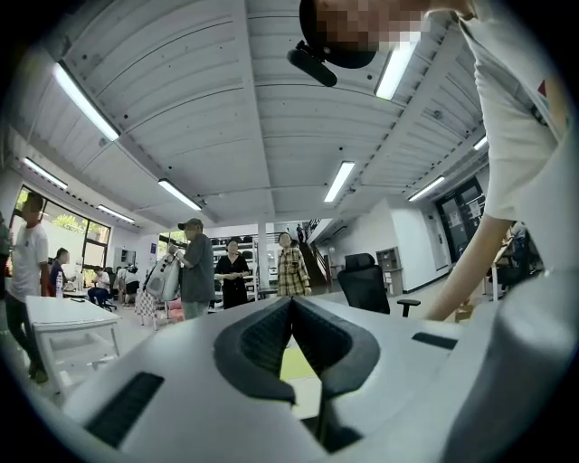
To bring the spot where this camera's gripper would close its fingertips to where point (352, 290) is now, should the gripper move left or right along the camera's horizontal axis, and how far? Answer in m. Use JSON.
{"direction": "right", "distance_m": 0.597}

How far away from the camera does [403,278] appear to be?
292.0 cm

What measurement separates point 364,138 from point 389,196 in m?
2.505

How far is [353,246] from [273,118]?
16.224 ft

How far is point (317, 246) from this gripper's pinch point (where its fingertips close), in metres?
5.609

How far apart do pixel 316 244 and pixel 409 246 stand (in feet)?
11.013

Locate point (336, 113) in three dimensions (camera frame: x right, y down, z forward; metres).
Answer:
(0.599, -1.506, 1.377)

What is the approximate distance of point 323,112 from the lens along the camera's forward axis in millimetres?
1373

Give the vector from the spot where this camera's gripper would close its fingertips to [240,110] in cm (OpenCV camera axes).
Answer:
(-60.2, -148.8, 115.1)

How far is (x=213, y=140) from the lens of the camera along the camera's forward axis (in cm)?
158.8

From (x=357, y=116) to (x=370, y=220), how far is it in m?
3.492

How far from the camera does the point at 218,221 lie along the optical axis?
399.7cm

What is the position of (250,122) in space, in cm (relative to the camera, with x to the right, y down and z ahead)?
(-50.9, -138.7, 143.8)

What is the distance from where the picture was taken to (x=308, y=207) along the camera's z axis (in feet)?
13.338

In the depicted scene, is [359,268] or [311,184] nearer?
[359,268]

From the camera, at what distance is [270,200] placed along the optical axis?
308.2 cm

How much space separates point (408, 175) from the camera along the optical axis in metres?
2.600

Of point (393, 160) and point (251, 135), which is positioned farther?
point (393, 160)

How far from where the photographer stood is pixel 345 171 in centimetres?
195.2

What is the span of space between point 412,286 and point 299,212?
385.8cm

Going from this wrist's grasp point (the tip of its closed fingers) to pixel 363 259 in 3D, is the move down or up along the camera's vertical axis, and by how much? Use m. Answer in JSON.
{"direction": "down", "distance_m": 0.244}

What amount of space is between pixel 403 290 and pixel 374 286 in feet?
9.478

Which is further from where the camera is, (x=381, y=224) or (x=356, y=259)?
(x=381, y=224)

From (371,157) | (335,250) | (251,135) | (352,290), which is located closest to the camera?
(352,290)

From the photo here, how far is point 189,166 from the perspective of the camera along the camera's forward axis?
6.342ft

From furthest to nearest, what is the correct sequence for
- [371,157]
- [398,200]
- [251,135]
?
[398,200], [371,157], [251,135]

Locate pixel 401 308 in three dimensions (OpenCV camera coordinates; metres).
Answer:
(2.147, 1.510, 1.993)
